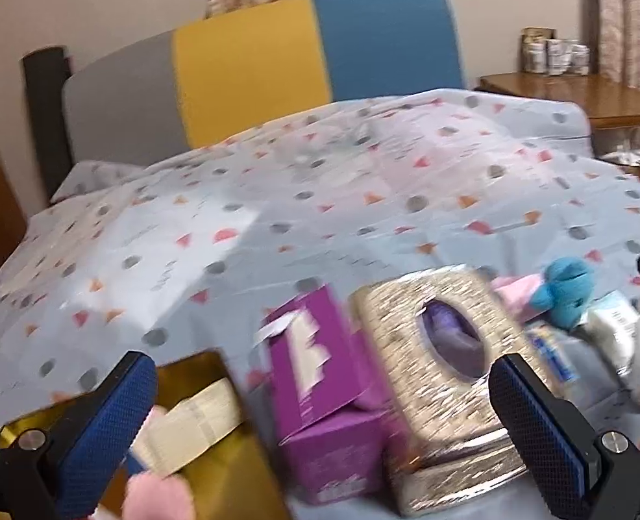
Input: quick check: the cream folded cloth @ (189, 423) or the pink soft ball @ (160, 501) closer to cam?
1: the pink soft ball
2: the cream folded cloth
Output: 1
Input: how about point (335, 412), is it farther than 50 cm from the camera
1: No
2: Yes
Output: 1
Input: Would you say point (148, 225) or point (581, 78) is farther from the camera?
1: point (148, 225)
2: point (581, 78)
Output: 2
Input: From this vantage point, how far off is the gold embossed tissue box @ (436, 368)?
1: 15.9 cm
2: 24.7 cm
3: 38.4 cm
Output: 2
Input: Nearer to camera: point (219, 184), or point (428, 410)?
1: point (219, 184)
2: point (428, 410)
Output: 2
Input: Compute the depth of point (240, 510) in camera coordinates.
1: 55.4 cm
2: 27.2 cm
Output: 2
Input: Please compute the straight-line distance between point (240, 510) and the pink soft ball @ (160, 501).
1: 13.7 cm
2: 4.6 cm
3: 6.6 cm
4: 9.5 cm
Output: 3
